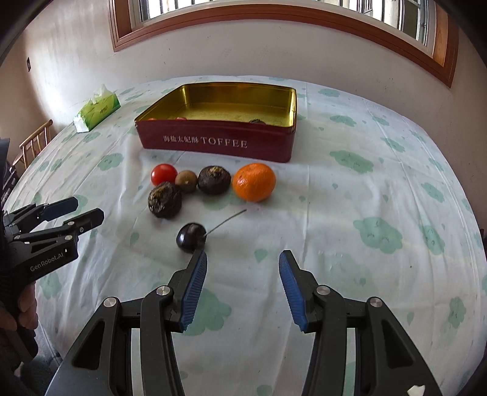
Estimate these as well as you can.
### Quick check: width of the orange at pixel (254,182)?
41 millimeters

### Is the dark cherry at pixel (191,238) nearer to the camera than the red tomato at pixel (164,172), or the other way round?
The dark cherry

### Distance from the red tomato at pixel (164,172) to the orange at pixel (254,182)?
100 millimeters

